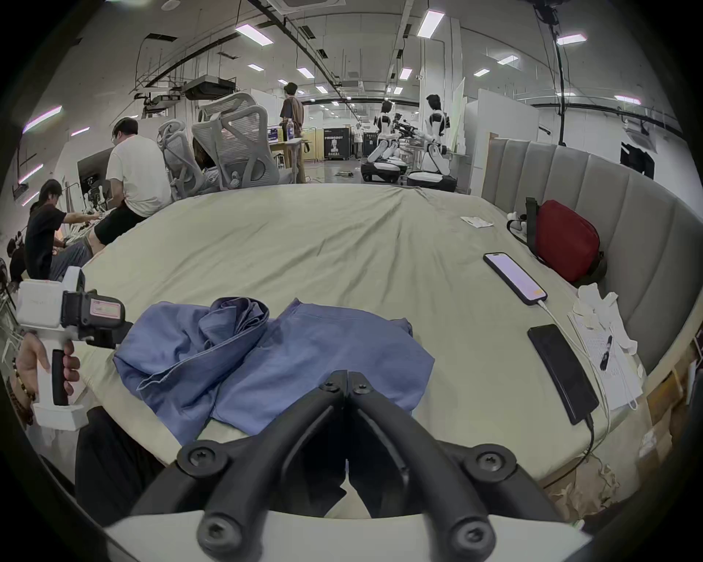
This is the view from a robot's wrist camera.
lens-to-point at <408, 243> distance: 44.4cm
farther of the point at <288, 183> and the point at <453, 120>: the point at <453, 120>
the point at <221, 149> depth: 88.6cm
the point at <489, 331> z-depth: 24.7cm
